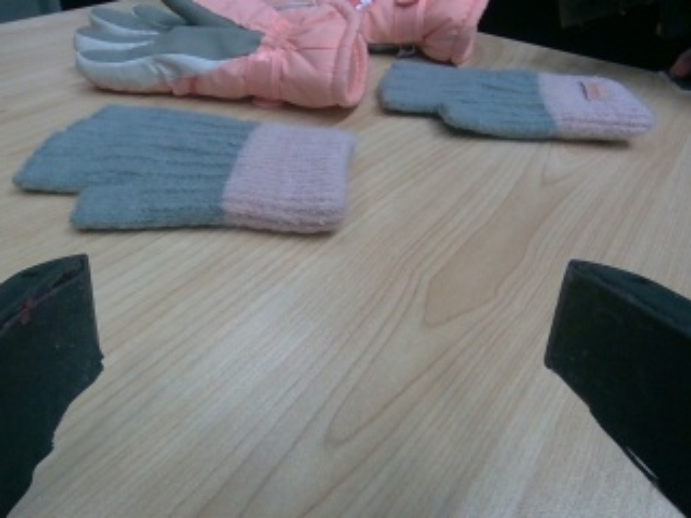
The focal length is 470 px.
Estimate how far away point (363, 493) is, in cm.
12.3
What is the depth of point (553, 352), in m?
0.09
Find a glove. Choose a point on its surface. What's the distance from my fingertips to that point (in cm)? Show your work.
Where the fingertips would meet: pixel (318, 290), depth ≈ 11.4 cm
Glove: pixel (502, 102), depth ≈ 28.8 cm
Forward = object depth - fingertip depth = 28.8 - 11.4 = 17.4 cm
Right of the fingertips ≈ 12.8 cm
Down from the fingertips ≈ -10.5 cm
Distance = sqrt(forward^2 + right^2 + down^2) = sqrt(17.4^2 + 12.8^2 + (-10.5)^2) = 24.0 cm
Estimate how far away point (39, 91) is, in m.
0.32
